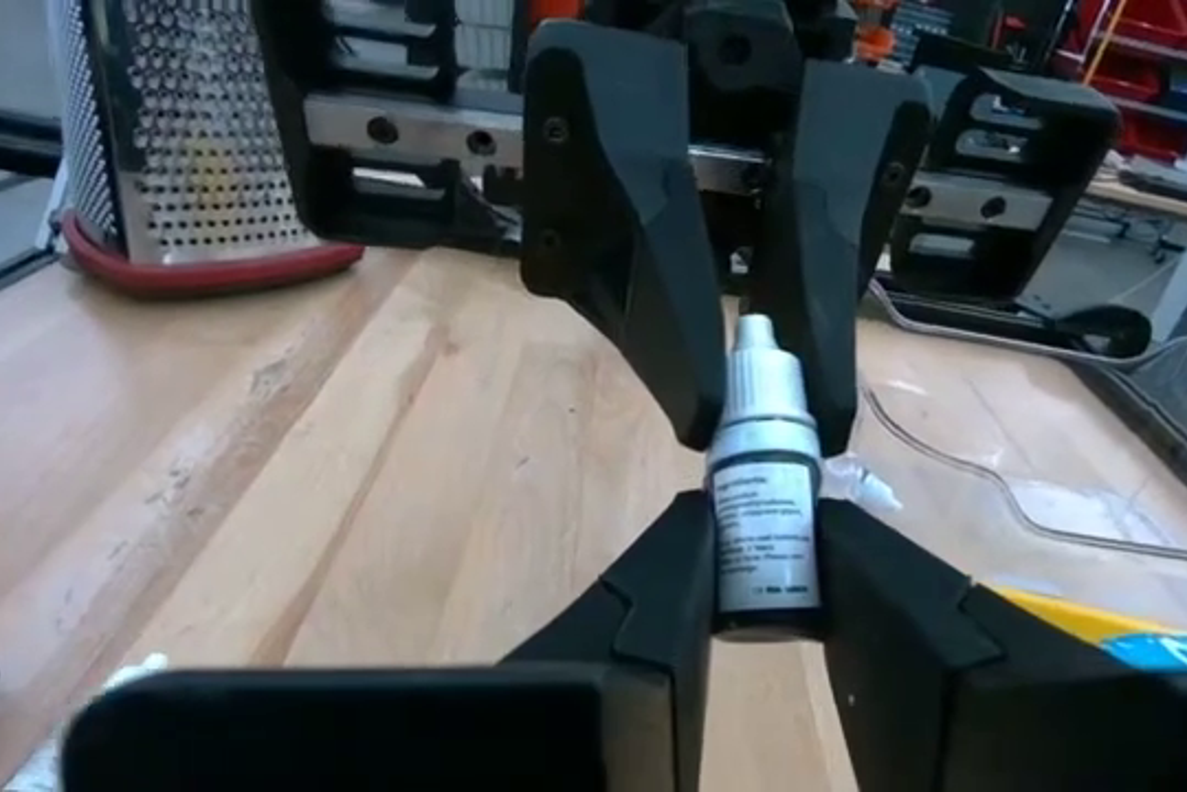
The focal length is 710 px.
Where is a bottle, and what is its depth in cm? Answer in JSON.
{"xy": [761, 460], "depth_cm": 9.7}
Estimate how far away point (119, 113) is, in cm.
36.1
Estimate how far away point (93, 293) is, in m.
0.402
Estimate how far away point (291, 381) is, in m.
0.370
